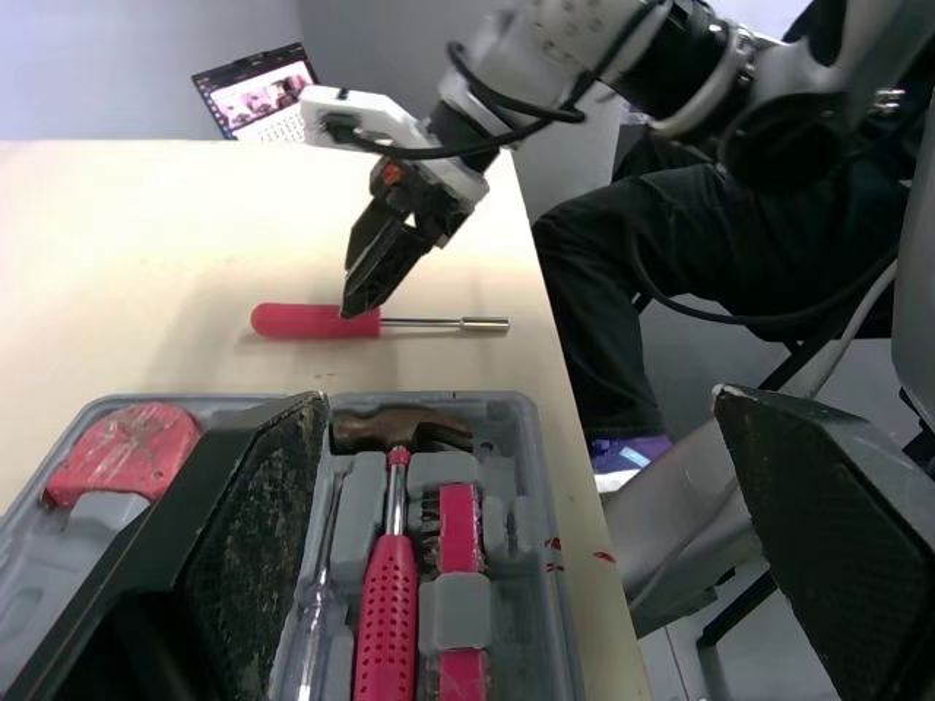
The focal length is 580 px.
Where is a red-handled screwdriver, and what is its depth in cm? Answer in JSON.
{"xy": [273, 320], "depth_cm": 38.2}
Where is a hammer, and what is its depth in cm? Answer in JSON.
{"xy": [384, 671], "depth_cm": 19.9}
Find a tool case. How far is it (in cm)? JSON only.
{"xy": [177, 592], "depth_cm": 5.6}
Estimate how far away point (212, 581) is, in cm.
6.1
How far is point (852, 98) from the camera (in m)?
0.250
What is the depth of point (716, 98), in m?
0.281
